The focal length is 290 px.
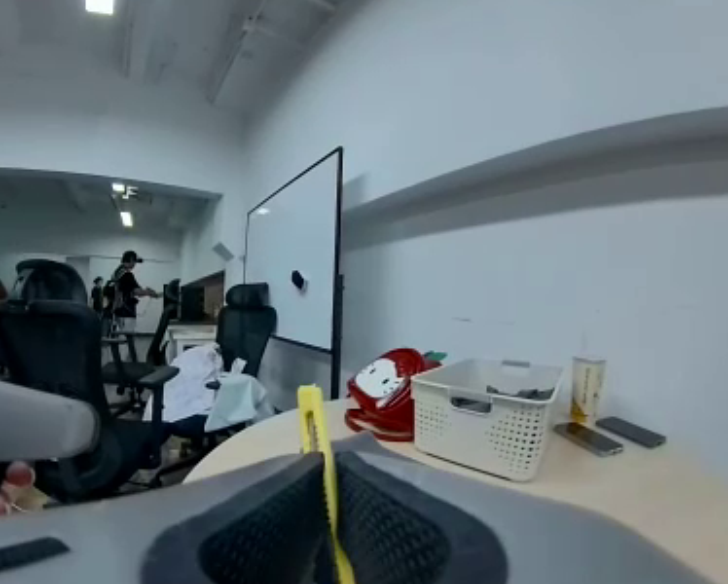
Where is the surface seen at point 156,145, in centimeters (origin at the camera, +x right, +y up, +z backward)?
(-193.6, 144.7, -223.9)

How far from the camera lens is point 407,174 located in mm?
1105

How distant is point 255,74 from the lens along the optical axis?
2266 millimetres

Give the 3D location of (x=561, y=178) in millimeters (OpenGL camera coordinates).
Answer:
(603, 347, -792)

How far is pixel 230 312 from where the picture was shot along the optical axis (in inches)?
70.84

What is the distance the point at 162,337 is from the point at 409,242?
205.4cm

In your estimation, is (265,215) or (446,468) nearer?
(446,468)

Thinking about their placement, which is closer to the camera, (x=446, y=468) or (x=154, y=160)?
(x=446, y=468)

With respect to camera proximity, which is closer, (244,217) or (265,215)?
(265,215)

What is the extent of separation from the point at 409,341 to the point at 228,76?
2.832 m

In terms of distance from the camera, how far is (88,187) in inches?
136.06

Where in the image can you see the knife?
[310,401]

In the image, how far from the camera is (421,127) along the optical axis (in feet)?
3.465

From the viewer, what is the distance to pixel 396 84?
1161 millimetres

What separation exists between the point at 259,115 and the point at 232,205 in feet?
3.080

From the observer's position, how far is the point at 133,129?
6.820 feet

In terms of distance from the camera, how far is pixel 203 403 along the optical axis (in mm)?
1279

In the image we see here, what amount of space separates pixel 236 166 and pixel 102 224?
3035 millimetres
